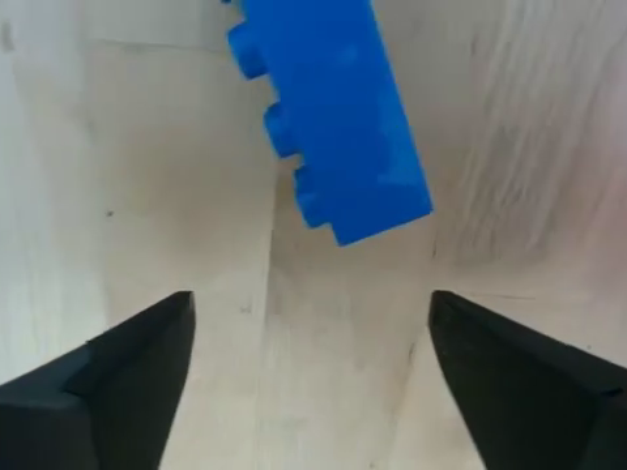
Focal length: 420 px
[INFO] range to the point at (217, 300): 117 mm
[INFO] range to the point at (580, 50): 98 mm
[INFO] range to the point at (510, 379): 79 mm
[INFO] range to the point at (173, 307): 90 mm
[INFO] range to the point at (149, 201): 105 mm
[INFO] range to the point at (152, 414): 76 mm
